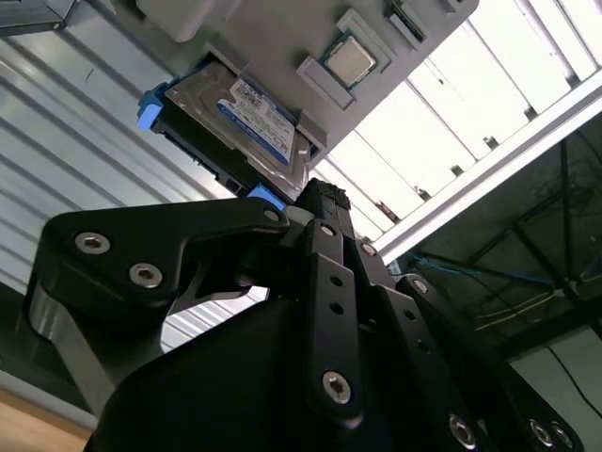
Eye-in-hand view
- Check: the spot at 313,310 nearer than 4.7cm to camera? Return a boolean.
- False
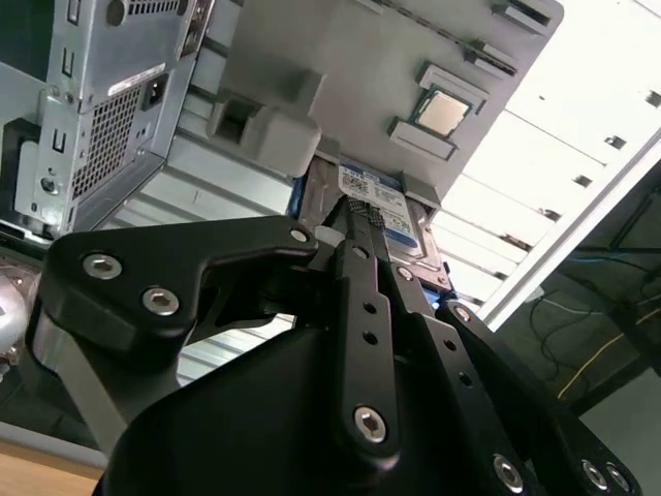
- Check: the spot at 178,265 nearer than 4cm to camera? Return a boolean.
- False
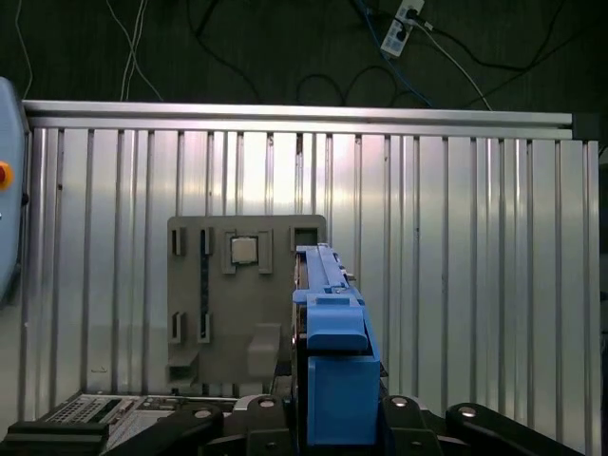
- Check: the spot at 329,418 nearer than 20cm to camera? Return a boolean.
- True
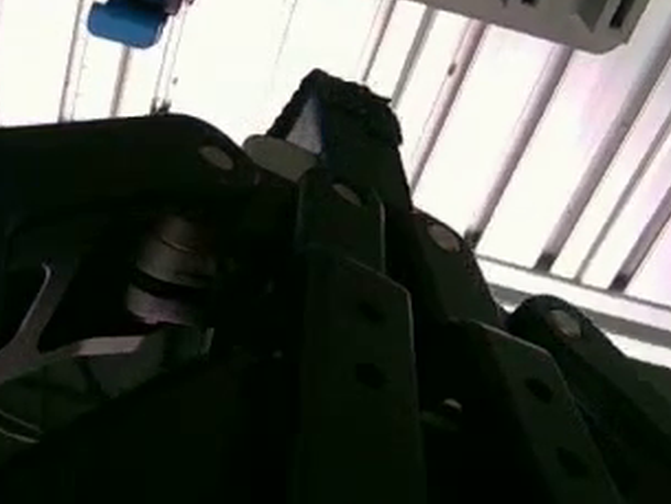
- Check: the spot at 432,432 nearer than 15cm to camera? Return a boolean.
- True
